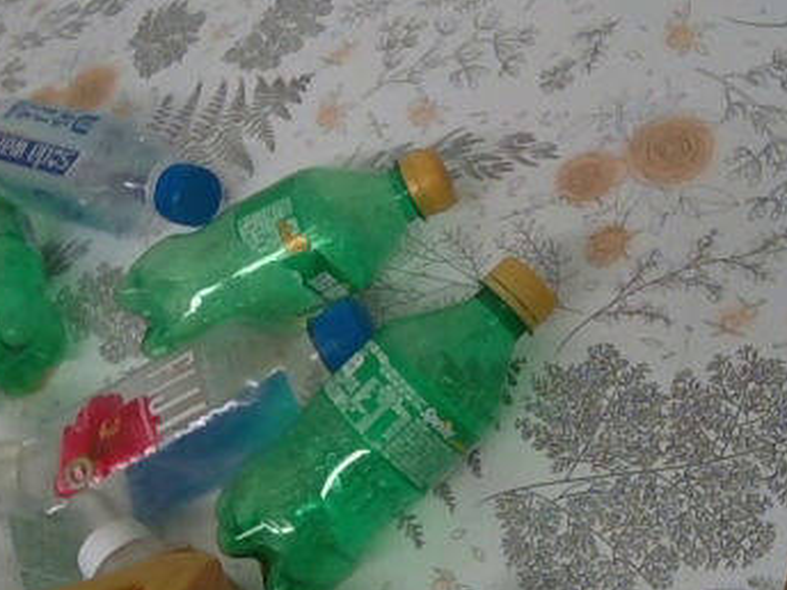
> Discarding the one that sits higher in the picture, which of the green bottle located at 410,405 or the ribbed blue cap located at 186,188 is kept?
1. the ribbed blue cap 2. the green bottle
2
> Horizontally speaking, is the ribbed blue cap located at 186,188 between the yellow cap located at 511,280 and the left edge of the image?
1. yes 2. no
1
> Which way does the ribbed blue cap located at 186,188 travel if it's shoved outward, away from the photo's middle, left or right?
1. left 2. right
1
